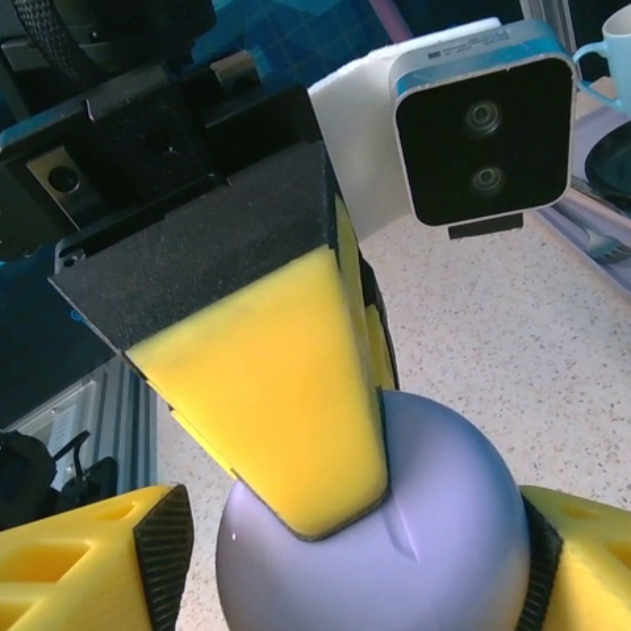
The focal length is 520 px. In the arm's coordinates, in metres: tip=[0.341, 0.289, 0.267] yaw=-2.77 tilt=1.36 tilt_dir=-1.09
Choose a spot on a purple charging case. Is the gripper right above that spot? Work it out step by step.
Purple charging case: at (373, 526)
Spot straight below the gripper: (342, 511)
Error right in the picture ~ 0.011 m
Error up in the picture ~ -0.012 m
Picture right, in the arm's axes = (cos(yaw), sin(yaw)) = (cos(-2.77), sin(-2.77)) = (-0.932, -0.363)
Picture up, in the arm's axes = (-sin(yaw), cos(yaw)) = (0.363, -0.932)
Move = error right * picture right + error up * picture up = 0.011 * (-0.932, -0.363) + (-0.012) * (0.363, -0.932) = (-0.015, 0.007) m
Target = tip + move = (0.341, 0.289) + (-0.015, 0.007) = (0.326, 0.296) m
Length of the move = sqrt((-0.015)**2 + 0.007**2) = 0.017 m
Lined up (within 0.02 m)? 0.017 < 0.02, so yes
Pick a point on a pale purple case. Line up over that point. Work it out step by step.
Pale purple case: at (438, 526)
Spot straight below the gripper: (342, 511)
Error right in the picture ~ 0.020 m
Error up in the picture ~ -0.013 m
Picture right, in the arm's axes = (cos(yaw), sin(yaw)) = (cos(-2.77), sin(-2.77)) = (-0.932, -0.363)
Picture up, in the arm's axes = (-sin(yaw), cos(yaw)) = (0.363, -0.932)
Move = error right * picture right + error up * picture up = 0.020 * (-0.932, -0.363) + (-0.013) * (0.363, -0.932) = (-0.023, 0.005) m
Target = tip + move = (0.341, 0.289) + (-0.023, 0.005) = (0.318, 0.294) m
Length of the move = sqrt((-0.023)**2 + 0.005**2) = 0.024 m
Lined up to begin with (within 0.02 m)? 0.024 >= 0.02, so no
